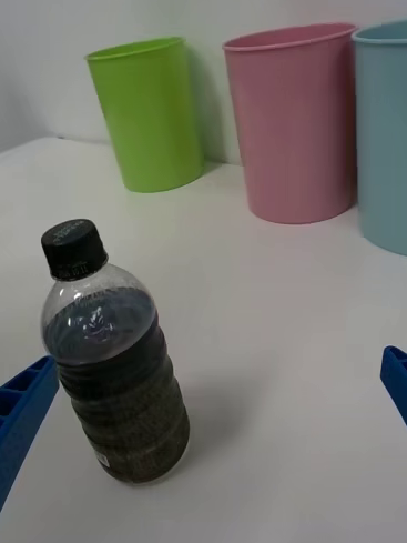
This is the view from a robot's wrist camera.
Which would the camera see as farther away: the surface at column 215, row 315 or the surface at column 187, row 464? the surface at column 215, row 315
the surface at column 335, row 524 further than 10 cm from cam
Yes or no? yes
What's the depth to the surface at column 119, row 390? 25.6 cm
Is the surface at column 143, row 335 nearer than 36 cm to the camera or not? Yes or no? yes
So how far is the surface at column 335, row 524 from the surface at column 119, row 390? 15.1 cm
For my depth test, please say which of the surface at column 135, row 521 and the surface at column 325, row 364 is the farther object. the surface at column 325, row 364
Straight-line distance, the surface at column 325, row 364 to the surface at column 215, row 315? 12.3 cm
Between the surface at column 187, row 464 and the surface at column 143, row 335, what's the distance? 11.9 cm
